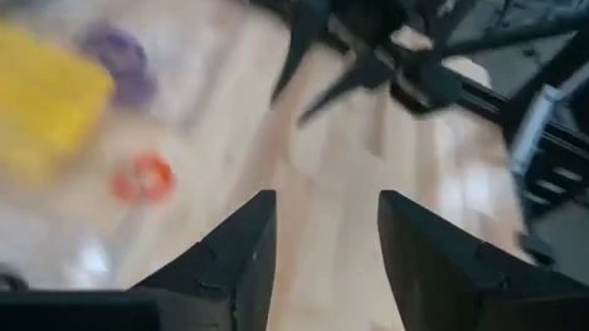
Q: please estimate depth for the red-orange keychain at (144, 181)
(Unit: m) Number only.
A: 0.396
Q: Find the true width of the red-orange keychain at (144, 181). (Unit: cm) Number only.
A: 5.7
